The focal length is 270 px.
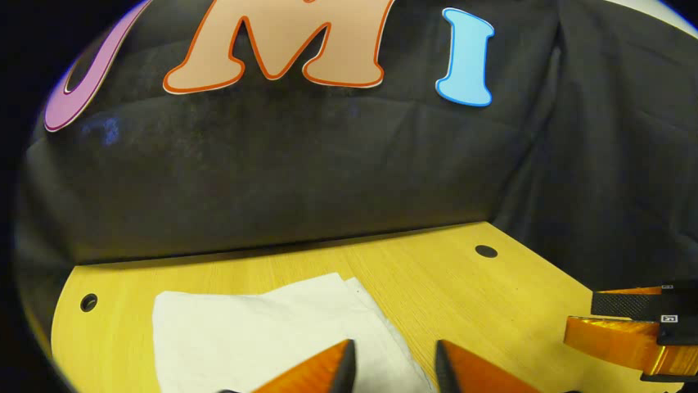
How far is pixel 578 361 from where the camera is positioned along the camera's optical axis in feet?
0.607

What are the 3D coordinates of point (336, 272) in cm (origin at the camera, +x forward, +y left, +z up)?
(42.9, 2.4, -14.5)

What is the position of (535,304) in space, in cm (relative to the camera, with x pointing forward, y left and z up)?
(32.5, -31.2, -20.1)

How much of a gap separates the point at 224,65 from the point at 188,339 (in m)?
0.401

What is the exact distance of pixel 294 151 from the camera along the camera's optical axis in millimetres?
383

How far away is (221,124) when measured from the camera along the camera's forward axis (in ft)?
1.065

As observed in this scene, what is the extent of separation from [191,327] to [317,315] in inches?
7.27

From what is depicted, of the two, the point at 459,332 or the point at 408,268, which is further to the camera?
the point at 408,268

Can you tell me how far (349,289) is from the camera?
0.373 meters

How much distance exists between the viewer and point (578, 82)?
476 mm

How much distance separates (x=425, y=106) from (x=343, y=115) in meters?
0.147

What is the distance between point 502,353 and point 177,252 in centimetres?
56.0

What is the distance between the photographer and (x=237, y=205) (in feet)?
1.286

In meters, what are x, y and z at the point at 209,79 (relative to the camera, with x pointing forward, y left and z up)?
(0.288, 0.198, 0.187)

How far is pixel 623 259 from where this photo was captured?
1.361 feet

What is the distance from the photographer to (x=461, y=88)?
41.9 centimetres

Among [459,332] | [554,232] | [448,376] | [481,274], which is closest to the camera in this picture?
[448,376]

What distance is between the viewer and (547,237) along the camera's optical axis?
24.49 inches

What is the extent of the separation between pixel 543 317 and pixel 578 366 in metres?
0.123

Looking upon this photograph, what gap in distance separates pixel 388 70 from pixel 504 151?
13.72 inches

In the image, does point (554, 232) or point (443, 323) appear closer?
point (443, 323)

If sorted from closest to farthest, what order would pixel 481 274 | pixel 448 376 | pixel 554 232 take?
pixel 448 376
pixel 481 274
pixel 554 232

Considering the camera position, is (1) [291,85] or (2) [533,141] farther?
(2) [533,141]
